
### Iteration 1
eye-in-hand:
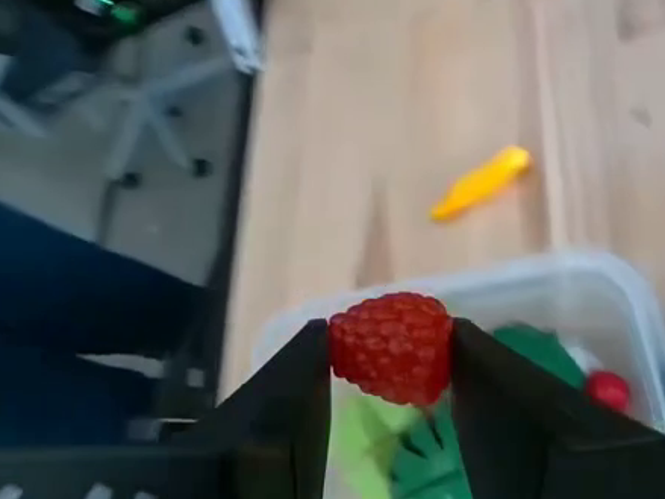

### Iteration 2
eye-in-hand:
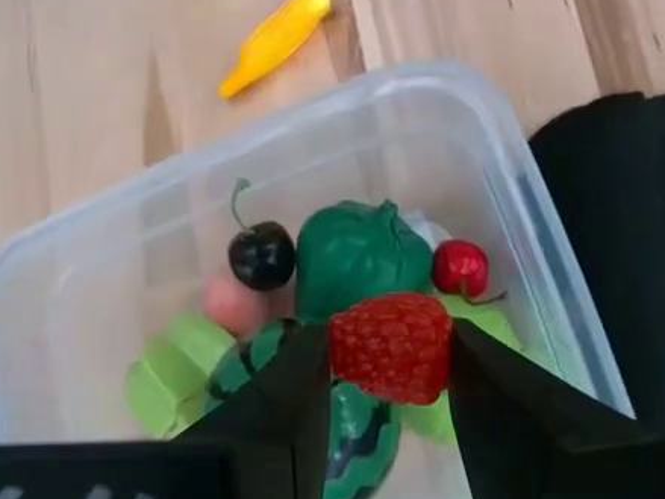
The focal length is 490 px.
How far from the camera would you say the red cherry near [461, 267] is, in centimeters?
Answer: About 15.3 cm.
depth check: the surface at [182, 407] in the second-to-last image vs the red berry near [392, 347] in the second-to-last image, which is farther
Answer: The surface at [182, 407] in the second-to-last image.
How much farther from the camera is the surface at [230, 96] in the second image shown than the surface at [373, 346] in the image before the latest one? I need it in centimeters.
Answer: 13.7 cm.
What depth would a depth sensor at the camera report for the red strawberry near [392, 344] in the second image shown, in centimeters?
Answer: About 9.6 cm.
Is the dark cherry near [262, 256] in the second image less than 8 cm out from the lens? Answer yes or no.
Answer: No.
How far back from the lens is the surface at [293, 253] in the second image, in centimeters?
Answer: About 17.2 cm.
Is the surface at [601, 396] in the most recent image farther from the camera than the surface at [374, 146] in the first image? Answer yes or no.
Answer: No.
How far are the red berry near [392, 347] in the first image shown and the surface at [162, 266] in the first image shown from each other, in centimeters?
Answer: About 170.0 cm.
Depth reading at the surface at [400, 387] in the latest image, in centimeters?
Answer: About 9.7 cm.
